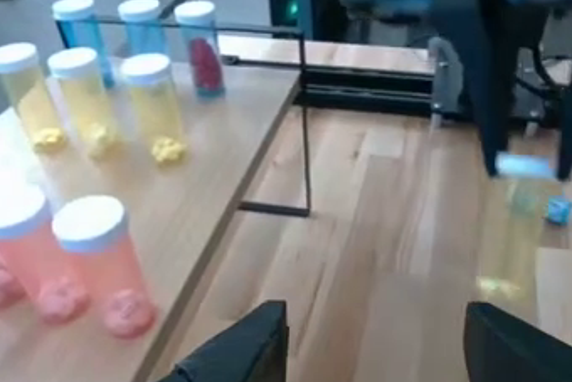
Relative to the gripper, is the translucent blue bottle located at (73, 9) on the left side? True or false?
true
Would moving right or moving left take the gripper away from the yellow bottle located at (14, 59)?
right
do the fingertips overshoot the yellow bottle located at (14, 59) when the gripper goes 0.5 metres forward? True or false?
true
